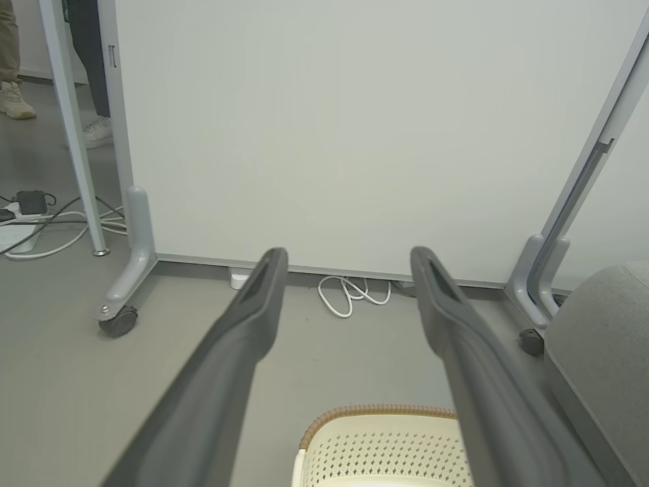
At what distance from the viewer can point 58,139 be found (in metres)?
1.559

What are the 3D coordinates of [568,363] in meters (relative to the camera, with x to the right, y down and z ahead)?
(0.443, 0.221, 0.555)

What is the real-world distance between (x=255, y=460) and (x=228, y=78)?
0.646m

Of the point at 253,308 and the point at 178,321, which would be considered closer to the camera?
the point at 253,308

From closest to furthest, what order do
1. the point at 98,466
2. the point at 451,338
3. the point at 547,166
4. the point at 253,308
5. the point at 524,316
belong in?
the point at 451,338
the point at 253,308
the point at 98,466
the point at 547,166
the point at 524,316

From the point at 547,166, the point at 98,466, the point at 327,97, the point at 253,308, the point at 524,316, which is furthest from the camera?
the point at 524,316

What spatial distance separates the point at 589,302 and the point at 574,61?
1.538 feet

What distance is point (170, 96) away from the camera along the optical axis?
2.069 feet

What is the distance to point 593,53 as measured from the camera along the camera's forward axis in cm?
56.9

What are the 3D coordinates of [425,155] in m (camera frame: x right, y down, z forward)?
(0.217, -0.188, 0.684)

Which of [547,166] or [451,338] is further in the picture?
[547,166]

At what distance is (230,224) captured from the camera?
2.535 ft

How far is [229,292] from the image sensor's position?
84.2 cm

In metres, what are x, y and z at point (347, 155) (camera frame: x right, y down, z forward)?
(0.050, -0.184, 0.686)

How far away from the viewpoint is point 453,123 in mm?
648

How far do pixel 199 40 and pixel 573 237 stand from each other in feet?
3.146

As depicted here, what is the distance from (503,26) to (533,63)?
98 mm

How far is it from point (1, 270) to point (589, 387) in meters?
1.250

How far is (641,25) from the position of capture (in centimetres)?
53.9

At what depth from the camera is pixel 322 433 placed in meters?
0.427

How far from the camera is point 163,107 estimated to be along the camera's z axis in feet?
2.103

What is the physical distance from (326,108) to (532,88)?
415 mm

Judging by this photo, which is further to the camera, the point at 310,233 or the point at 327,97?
the point at 310,233
